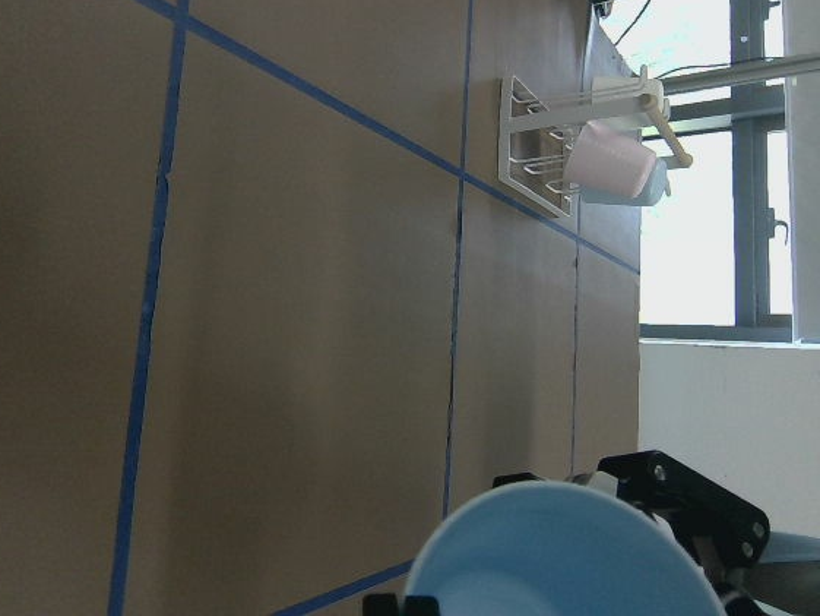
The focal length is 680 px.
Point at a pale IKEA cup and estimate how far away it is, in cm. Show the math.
Location: (607, 161)
Edge pixels: (573, 146), (645, 181)
Span in the image = √((645 - 573)² + (181 - 146)²) = 80 px
True span ≈ 8.9 cm
Distance from the camera = focal length · true span / span in the image = 680 · 8.9 / 80 = 75.7 cm
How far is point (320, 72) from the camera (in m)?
0.546
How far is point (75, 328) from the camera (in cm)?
36.7
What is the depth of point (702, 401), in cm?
233.8
